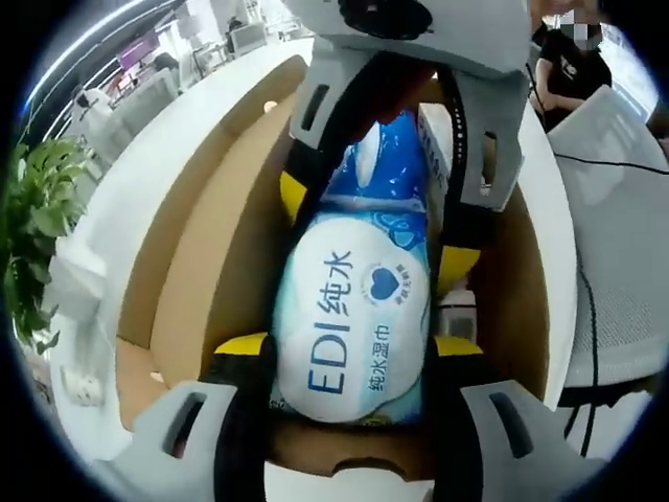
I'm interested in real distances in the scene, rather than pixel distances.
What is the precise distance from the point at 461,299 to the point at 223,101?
1.912ft

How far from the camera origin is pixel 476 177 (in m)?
0.077

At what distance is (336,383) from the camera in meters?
0.087

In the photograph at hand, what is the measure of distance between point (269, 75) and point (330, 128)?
18.1 cm

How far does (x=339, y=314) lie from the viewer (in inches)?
3.87

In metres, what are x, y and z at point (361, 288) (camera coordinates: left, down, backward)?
(-0.008, 0.022, -0.104)

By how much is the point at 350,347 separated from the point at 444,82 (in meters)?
0.127

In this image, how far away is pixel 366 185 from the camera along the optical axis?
0.477 feet

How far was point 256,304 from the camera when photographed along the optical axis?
0.114m

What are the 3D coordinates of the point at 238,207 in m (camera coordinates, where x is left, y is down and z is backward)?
(0.057, -0.019, -0.110)

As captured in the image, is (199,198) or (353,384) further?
(199,198)

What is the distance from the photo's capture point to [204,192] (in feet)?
0.692

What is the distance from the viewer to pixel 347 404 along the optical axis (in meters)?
0.083

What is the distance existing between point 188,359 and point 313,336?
6.6 cm

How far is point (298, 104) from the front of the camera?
0.311ft

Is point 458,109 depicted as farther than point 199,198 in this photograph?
No

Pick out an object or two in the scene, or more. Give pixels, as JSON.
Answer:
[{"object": "open shoe box", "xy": [209, 251]}]
